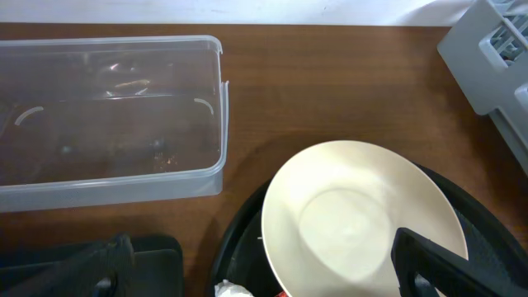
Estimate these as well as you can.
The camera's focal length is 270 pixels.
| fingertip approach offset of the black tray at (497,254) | 157 millimeters |
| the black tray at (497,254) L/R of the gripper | right |
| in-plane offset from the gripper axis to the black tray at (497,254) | right: 277 millimeters, down: 178 millimeters |
